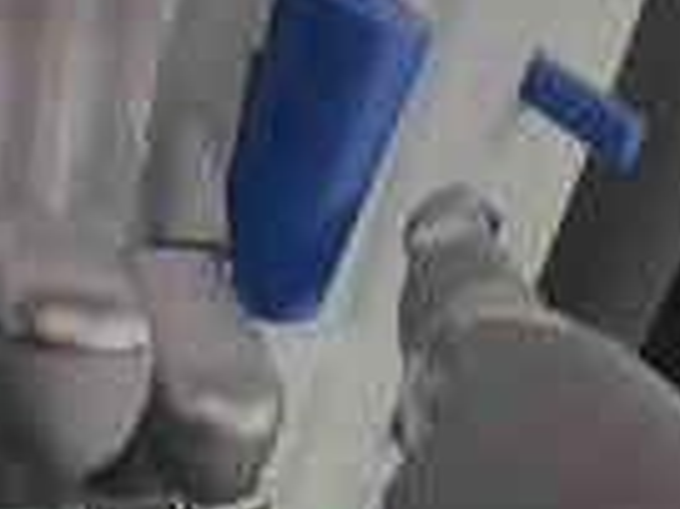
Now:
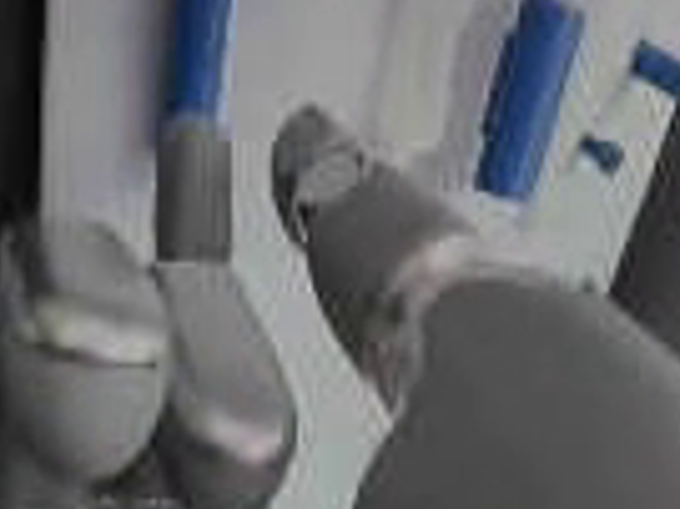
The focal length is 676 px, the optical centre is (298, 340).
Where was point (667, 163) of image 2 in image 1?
[573, 229]
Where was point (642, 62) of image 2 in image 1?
[543, 88]
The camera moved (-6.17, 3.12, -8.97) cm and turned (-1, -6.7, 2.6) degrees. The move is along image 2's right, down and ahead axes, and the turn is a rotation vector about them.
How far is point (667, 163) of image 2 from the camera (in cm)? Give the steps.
Same point in image 1: (573, 229)
Lens distortion: too large to triangulate
Depth ≈ 41.1 cm
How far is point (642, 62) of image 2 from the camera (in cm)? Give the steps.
Same point in image 1: (543, 88)
Lens distortion: too large to triangulate
Depth ≈ 29.3 cm
